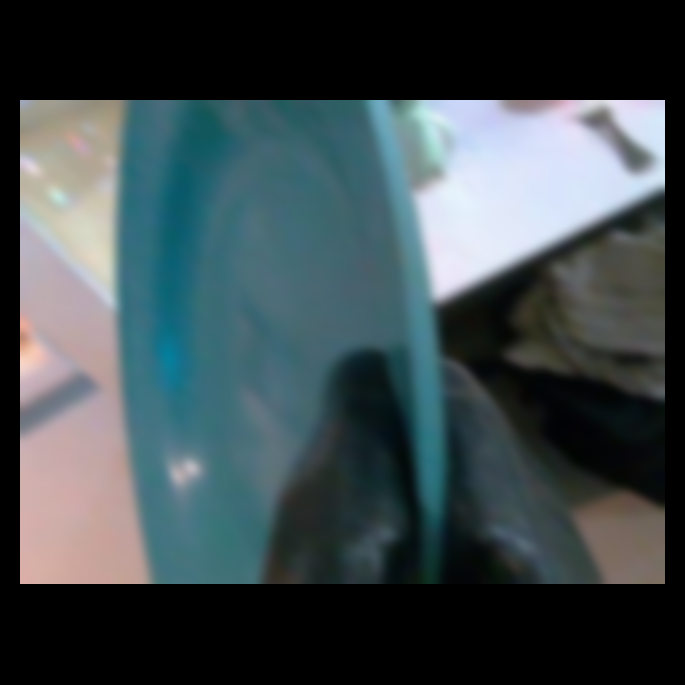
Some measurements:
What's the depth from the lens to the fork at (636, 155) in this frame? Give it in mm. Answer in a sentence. The distance from the camera to the fork at (636, 155) comes out to 378 millimeters.
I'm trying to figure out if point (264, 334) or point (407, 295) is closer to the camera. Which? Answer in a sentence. Of point (264, 334) and point (407, 295), the shallower in depth is point (407, 295).
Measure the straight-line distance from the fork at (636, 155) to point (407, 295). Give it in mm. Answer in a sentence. The fork at (636, 155) and point (407, 295) sit about 404 millimeters from each other.
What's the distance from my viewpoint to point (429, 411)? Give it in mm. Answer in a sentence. From the viewpoint of this photo, point (429, 411) is 61 millimeters away.
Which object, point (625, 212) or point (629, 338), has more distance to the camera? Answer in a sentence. As for point (625, 212) and point (629, 338), the farther away is point (629, 338).
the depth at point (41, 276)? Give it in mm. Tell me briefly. The camera is separated from point (41, 276) by 523 millimeters.
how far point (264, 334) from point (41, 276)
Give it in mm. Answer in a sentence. The real-world distance between point (264, 334) and point (41, 276) is approximately 458 millimeters.
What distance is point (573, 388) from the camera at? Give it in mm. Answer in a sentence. From where the picture was taken, point (573, 388) is about 842 millimeters away.
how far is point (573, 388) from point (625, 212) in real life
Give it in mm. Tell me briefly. distance from point (625, 212) to point (573, 388) is roughly 560 millimeters
